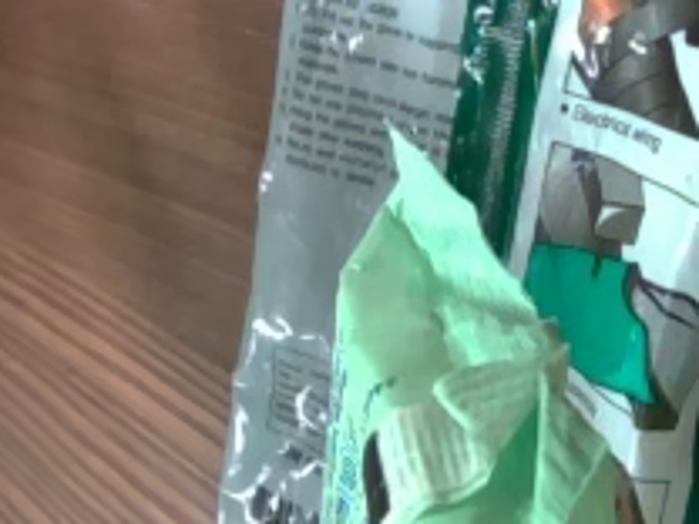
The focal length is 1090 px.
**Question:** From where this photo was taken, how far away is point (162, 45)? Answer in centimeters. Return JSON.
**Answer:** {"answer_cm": 29.7}

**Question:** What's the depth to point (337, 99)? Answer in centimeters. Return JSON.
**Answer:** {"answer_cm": 23.2}

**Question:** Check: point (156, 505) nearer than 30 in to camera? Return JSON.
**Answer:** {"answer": true}

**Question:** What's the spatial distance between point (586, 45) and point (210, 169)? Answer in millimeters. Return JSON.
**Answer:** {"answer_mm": 128}

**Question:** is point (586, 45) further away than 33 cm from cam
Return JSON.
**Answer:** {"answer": false}

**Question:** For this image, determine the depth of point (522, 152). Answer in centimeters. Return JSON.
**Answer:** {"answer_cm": 20.3}

